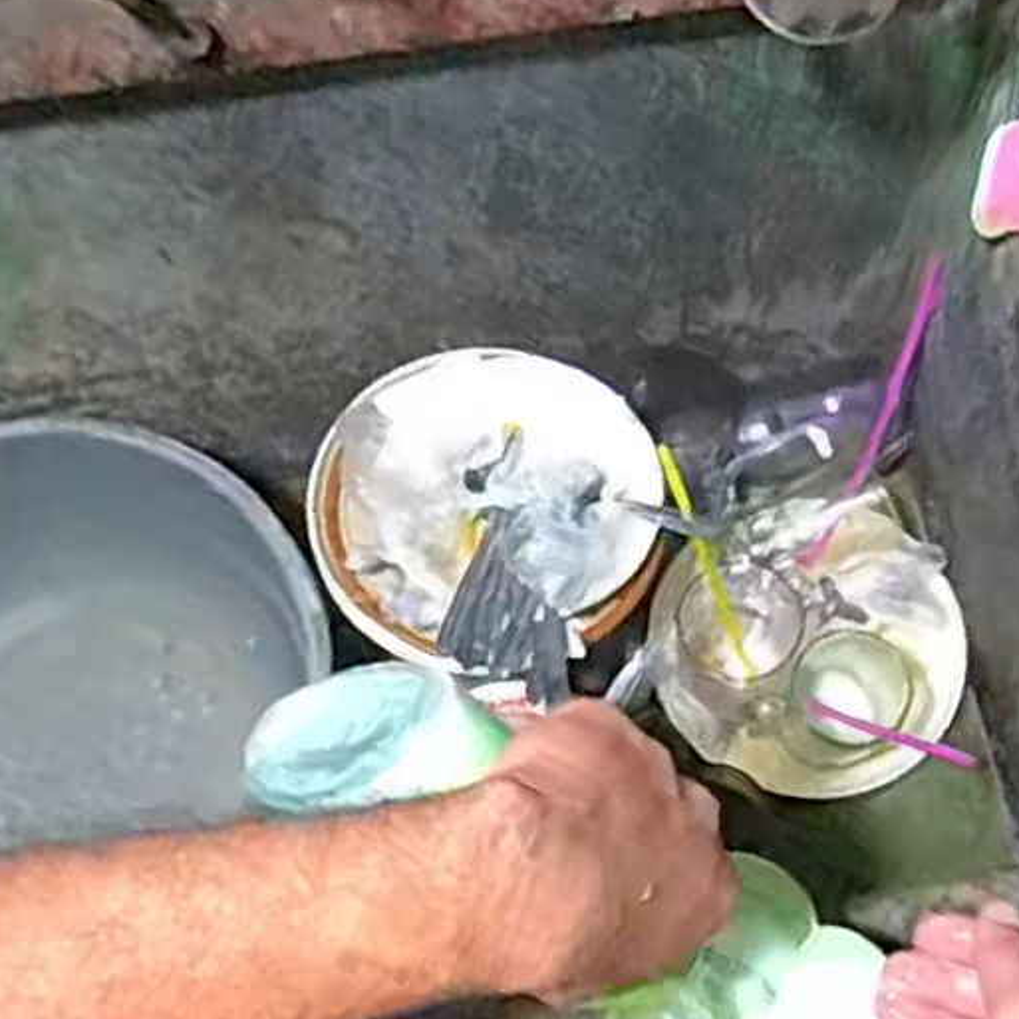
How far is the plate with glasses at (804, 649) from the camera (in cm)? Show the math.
Edges: (646, 641), (967, 641)
Physical size: about 22.4 cm
Size in pixels = 967 - 646 = 321 px
Focal length: about 1290 px
Distance = focal length * physical size / size in pixels = 1290 * 22.4 / 321 = 90.0 cm
